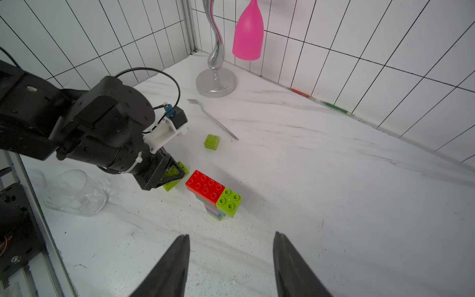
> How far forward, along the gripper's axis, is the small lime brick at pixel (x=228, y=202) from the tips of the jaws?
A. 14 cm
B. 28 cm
A
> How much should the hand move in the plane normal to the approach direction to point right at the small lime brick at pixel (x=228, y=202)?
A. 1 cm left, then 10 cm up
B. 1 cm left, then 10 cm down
B
